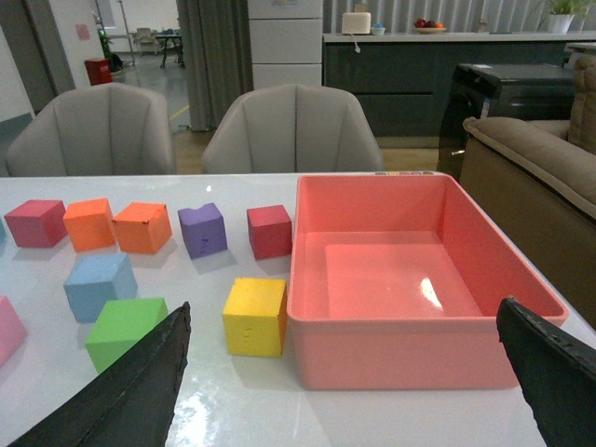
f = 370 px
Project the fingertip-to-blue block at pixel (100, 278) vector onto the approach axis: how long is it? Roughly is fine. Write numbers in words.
twenty-seven centimetres
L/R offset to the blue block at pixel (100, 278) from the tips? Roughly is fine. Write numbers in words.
twenty-four centimetres left
